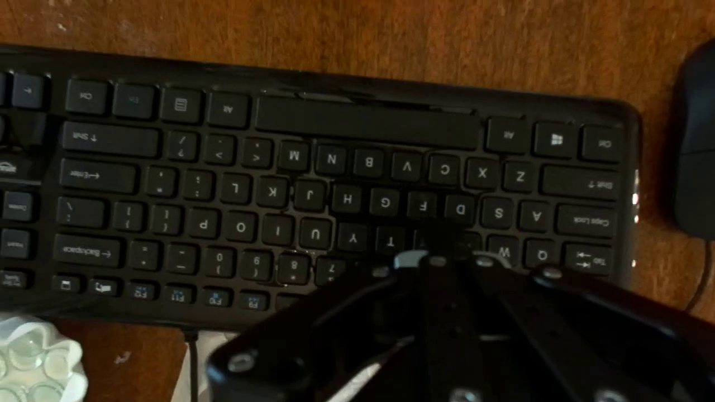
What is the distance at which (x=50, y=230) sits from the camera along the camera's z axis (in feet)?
0.69

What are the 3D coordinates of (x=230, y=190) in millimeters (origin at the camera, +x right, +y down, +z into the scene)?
(-65, -6, 206)

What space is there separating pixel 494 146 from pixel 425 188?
0.131 feet

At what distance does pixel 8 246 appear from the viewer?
20.7 centimetres

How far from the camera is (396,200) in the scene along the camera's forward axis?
20.5cm

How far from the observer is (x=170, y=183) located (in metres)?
0.21

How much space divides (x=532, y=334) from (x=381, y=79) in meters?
0.15

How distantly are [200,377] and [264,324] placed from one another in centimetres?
2.1

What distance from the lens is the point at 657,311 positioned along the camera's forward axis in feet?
0.34

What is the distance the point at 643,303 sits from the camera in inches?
4.17

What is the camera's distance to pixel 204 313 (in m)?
0.21

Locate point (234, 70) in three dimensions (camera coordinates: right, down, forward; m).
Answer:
(-0.064, -0.068, 0.210)

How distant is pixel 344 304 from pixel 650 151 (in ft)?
0.67

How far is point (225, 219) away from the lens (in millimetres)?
207

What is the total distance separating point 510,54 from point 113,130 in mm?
208

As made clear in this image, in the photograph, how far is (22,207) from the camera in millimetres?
206

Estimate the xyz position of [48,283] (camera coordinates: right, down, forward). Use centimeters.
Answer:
(-15.8, 4.1, 20.9)

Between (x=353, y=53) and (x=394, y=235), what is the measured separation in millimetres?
99
